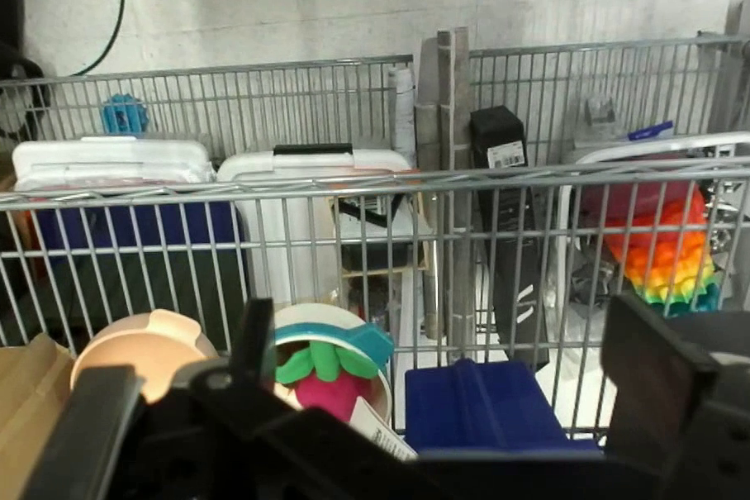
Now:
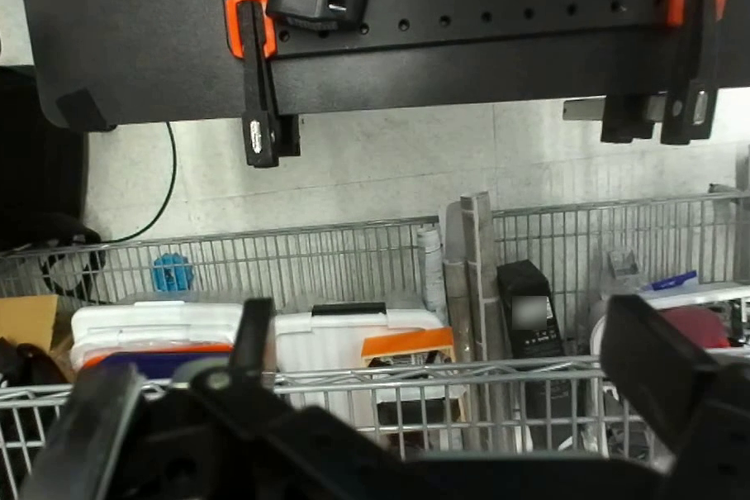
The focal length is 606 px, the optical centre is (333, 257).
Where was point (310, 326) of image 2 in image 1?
[272, 165]
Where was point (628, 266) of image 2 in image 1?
[605, 114]
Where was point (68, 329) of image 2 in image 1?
[10, 165]
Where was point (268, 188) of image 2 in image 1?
[228, 22]
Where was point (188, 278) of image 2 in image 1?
[142, 122]
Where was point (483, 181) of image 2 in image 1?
[461, 21]
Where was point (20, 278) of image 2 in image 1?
out of view
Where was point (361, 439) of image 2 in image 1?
on the gripper
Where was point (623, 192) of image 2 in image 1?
[608, 37]
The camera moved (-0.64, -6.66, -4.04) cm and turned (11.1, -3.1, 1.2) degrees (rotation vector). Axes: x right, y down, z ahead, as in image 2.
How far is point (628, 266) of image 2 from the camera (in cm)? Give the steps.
In image 1: (605, 114)
Lens distortion: small
Without the rotation = (605, 114) rotated by (-11.1, 3.1, -1.2) degrees = (635, 226)
Disparity in y = 226 - 266 = -40 px
Pixels from centre = 226 - 257 = -31 px
Depth = (focal length · move down - pixels from centre · move ahead) / disparity = (606 · (-6.66) - (-31) · (-4.04)) / (-40) = (-4035.96 - 125.24) / (-40) = -4161.2 / (-40) = 104.0 cm
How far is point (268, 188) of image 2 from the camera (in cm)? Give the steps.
In image 1: (228, 22)
Lens distortion: small
Without the rotation = (228, 22) rotated by (-11.1, 3.1, -1.2) degrees = (263, 152)
Disparity in y = 152 - 188 = -36 px
Pixels from centre = 152 - 257 = -105 px
Depth = (focal length · move down - pixels from centre · move ahead) / disparity = (606 · (-6.66) - (-105) · (-4.04)) / (-36) = (-4035.96 - 424.2) / (-36) = -4460.16 / (-36) = 123.9 cm
